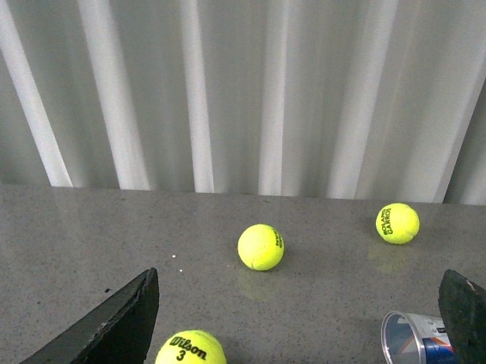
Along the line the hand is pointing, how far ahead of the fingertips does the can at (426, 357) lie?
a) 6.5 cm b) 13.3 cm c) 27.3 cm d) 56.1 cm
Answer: b
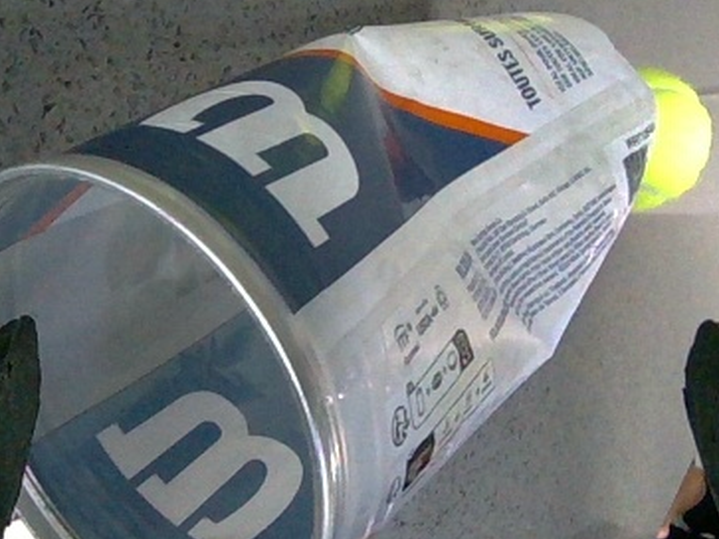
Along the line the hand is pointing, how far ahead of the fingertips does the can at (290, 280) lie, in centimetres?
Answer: 0.6 cm
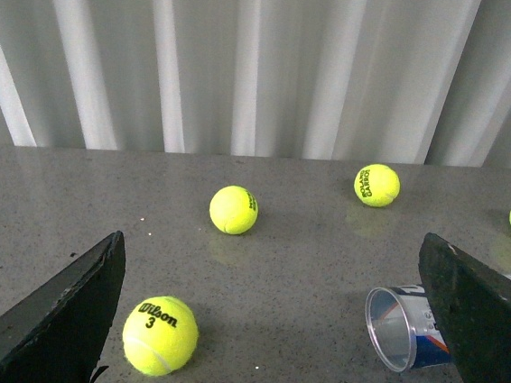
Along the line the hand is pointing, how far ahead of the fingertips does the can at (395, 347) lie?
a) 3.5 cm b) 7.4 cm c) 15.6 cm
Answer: c
